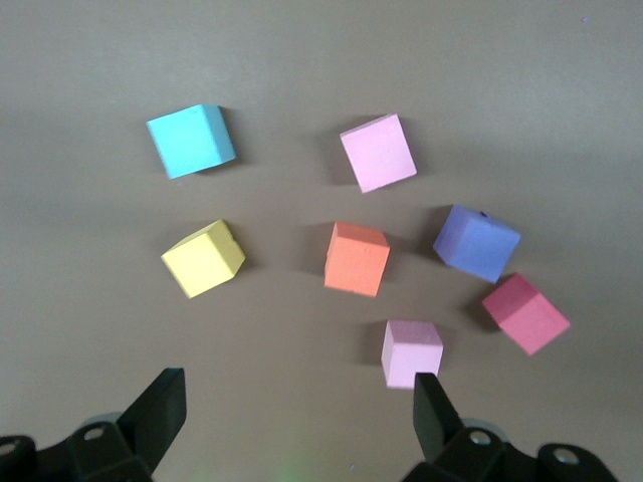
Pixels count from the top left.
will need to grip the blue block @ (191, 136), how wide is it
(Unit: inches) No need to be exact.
3 in
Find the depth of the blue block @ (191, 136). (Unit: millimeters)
391 mm
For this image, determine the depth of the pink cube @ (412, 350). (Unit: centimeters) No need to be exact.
47 cm
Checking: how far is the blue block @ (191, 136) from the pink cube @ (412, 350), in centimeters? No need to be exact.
35 cm
